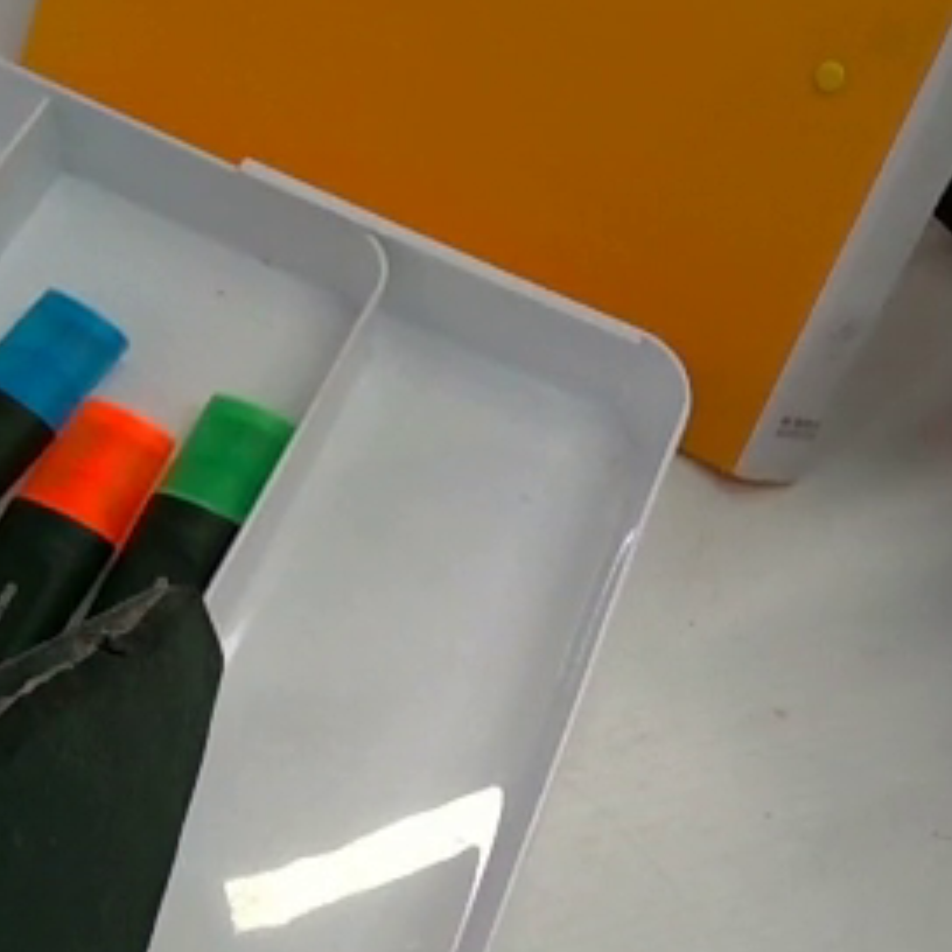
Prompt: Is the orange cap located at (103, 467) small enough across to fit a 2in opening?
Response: Yep

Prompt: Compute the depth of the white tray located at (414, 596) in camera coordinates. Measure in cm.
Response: 36.7

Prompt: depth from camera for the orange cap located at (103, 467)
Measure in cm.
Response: 34.0

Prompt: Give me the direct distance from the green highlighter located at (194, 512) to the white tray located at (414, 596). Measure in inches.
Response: 2.4

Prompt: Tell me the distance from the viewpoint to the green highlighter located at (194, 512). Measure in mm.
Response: 340

